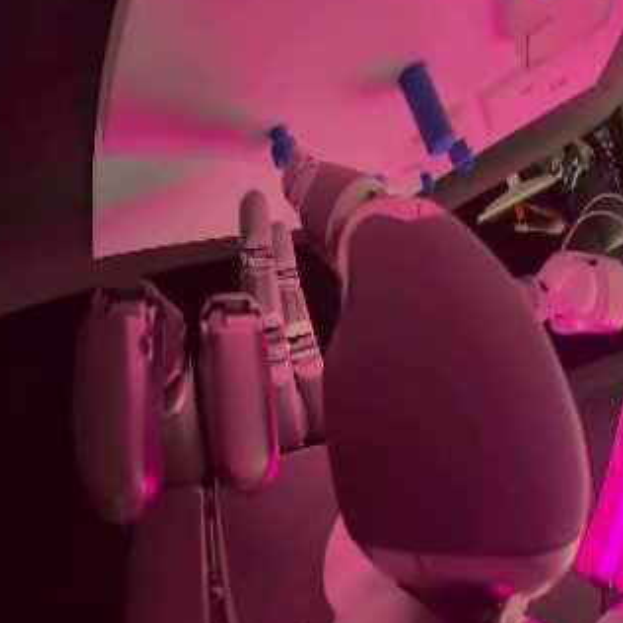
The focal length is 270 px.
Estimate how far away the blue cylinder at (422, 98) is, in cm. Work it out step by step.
Actual size ≈ 4.4 cm
Opposite edges: (408, 65), (445, 153)
Apparent size = √((445 − 408)² + (153 − 65)²) = 95 px
Distance from the camera = focal length × actual size / apparent size = 270 × 4.4 / 95 = 12.5 cm
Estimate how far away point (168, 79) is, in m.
0.071
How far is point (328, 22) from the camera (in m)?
0.083
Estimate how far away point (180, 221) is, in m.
0.167
